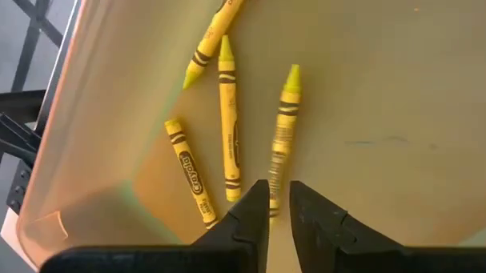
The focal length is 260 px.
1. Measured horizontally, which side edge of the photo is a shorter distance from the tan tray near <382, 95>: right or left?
right
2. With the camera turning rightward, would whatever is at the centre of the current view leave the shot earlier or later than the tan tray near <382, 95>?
earlier
